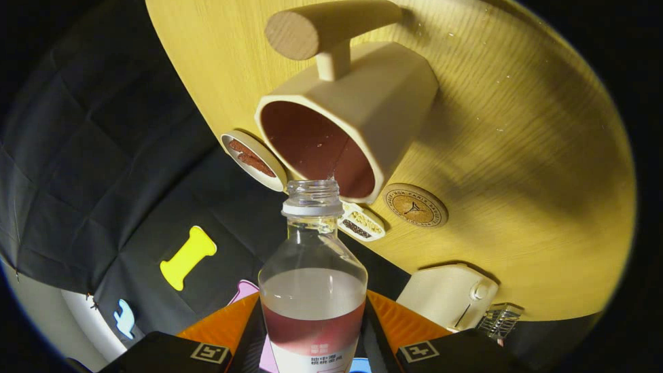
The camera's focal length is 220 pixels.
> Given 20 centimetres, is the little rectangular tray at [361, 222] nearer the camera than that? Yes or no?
No
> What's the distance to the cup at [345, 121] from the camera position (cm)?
8.1
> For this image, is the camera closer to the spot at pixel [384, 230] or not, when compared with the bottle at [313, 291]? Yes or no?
No
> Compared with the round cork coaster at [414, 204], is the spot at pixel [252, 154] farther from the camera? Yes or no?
Yes
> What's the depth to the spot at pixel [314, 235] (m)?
0.107
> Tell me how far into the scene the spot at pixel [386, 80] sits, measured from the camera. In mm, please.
99
